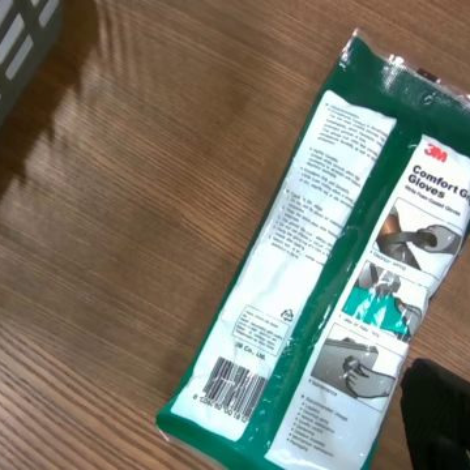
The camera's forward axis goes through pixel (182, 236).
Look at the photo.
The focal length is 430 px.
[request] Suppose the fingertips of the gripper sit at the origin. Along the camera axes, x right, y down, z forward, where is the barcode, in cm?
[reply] (3.4, 6.2, 17.3)
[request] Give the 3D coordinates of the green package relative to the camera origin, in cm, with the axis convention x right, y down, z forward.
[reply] (6.1, 10.8, 27.0)
